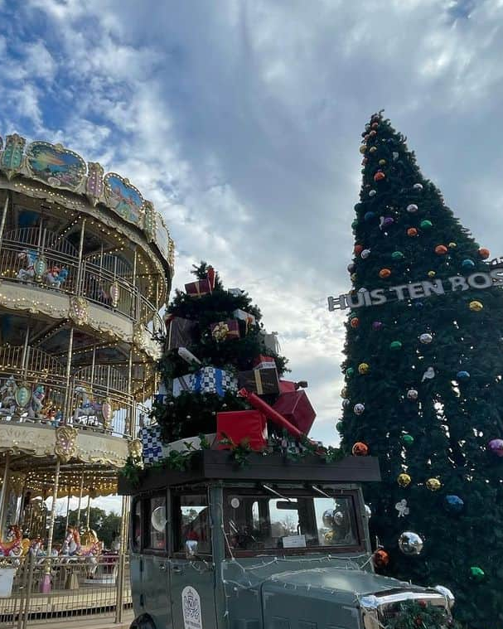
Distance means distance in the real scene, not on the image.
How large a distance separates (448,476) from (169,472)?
3206 mm

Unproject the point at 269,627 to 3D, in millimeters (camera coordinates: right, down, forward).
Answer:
(110, 2430, 3700)

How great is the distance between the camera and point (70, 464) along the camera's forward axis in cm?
1528

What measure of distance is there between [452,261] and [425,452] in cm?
261

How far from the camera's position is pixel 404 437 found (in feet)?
20.0

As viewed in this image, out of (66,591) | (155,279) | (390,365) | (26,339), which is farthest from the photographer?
(155,279)

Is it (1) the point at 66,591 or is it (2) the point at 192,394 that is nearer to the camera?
(2) the point at 192,394

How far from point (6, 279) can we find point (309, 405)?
41.6ft

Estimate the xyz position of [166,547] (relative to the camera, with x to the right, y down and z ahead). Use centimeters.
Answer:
(-92, 246, 487)

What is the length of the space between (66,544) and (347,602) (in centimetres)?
1435

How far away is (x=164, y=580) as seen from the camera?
194 inches

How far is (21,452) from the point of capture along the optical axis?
13.3 m

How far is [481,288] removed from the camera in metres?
6.63

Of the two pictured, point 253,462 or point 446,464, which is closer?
point 253,462

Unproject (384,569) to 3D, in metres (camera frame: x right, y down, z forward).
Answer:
(1.42, 2.85, 5.54)

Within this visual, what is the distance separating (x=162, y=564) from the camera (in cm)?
496

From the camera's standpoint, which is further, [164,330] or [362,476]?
[164,330]

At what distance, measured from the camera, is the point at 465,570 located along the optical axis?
17.4 ft

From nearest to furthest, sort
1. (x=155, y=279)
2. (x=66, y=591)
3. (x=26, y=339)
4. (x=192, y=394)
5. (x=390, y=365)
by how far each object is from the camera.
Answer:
(x=192, y=394) → (x=390, y=365) → (x=66, y=591) → (x=26, y=339) → (x=155, y=279)

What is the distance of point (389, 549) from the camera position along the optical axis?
574cm

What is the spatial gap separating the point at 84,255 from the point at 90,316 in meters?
4.62

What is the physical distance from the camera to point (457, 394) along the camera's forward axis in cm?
622

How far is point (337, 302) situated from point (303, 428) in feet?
8.11
